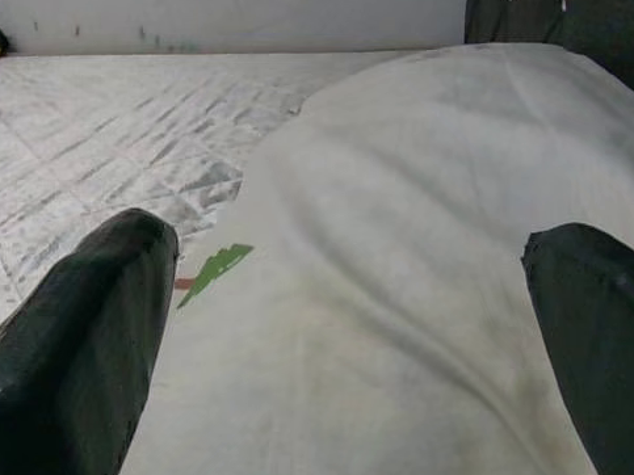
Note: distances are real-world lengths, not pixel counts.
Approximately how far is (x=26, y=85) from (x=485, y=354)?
1.249 meters

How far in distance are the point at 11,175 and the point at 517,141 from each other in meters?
0.658

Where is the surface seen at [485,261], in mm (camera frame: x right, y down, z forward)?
(57, 8, 183)

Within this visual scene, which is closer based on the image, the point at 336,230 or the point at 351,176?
the point at 336,230

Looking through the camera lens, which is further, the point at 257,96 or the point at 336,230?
the point at 257,96

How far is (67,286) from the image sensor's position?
6.7 centimetres

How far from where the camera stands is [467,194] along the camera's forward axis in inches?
8.38

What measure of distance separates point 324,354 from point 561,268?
99mm

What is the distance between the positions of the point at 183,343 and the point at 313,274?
0.208 ft

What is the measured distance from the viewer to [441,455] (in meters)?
0.148

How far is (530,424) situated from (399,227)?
0.287 ft

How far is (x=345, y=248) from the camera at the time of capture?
21.0 centimetres

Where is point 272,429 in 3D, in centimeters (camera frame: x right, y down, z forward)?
(-1.4, 5.9, 16.6)

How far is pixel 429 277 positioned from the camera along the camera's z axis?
18.5 centimetres

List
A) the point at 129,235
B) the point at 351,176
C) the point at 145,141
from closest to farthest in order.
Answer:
the point at 129,235, the point at 351,176, the point at 145,141

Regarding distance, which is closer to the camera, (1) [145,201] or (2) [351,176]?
(2) [351,176]

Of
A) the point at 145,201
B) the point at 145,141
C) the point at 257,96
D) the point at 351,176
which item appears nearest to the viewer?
the point at 351,176

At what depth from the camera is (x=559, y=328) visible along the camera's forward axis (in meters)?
0.092

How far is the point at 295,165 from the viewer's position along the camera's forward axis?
27.6 cm

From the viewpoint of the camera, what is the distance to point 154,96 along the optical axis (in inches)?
40.17

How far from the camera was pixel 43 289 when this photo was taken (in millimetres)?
67

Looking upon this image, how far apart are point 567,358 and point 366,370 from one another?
0.085m

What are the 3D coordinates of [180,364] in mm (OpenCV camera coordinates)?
(-53, 49, 209)
